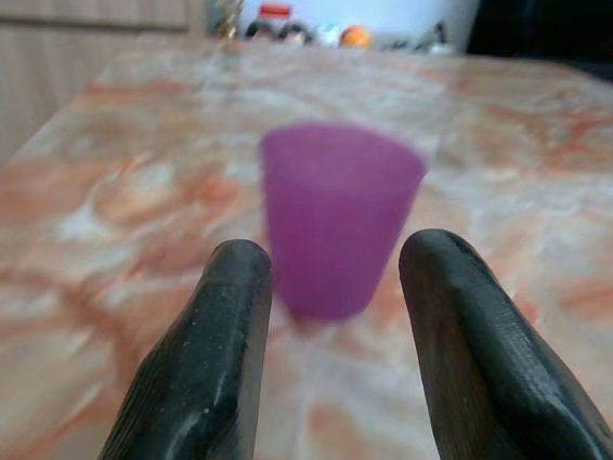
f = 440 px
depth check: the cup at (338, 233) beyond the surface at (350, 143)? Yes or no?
No.
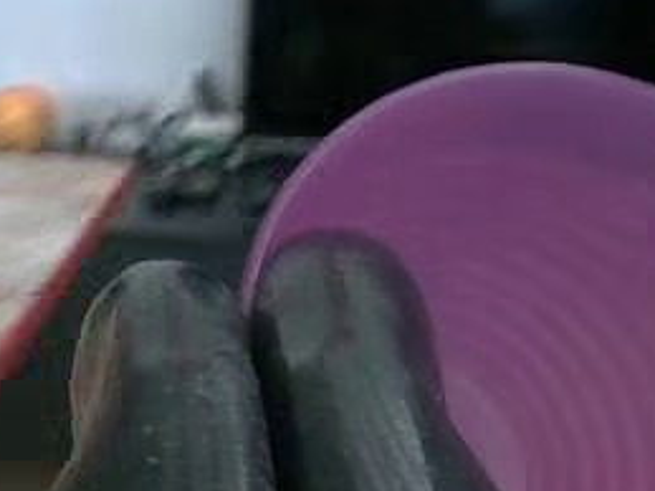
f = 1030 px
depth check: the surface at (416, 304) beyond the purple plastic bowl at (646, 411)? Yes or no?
No.
